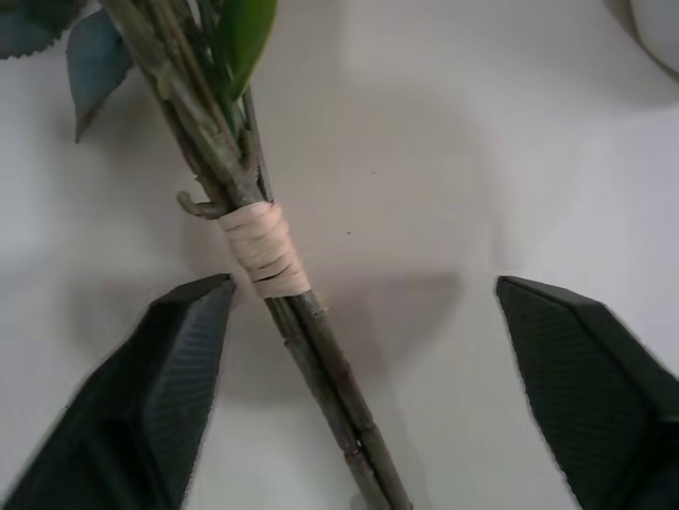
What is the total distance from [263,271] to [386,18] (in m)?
0.07

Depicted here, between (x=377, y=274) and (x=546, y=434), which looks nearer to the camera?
(x=546, y=434)

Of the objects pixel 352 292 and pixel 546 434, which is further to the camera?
pixel 352 292

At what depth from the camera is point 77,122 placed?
9.8 cm

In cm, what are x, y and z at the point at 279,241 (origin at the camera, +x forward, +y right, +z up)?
(8.8, -1.3, 0.3)

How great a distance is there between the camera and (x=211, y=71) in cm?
7.7

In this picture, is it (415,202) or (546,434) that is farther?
(415,202)

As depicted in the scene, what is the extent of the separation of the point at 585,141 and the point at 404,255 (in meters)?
0.06

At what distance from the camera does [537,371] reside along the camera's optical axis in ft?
0.28

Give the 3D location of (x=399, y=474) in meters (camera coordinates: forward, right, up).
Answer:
(0.113, 0.016, -0.059)

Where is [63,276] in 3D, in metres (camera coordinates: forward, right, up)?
(0.105, -0.070, -0.005)

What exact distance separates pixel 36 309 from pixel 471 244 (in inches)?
4.49

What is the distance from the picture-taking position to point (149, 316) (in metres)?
0.07

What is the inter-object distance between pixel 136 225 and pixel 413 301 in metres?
0.07

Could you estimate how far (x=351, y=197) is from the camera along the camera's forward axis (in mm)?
109

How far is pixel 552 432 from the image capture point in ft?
0.26

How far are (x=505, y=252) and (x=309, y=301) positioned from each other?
5.6 cm

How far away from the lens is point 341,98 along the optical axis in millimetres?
106

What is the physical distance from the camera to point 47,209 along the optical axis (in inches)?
4.06

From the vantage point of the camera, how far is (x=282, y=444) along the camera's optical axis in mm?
108

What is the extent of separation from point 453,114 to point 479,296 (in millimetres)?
49
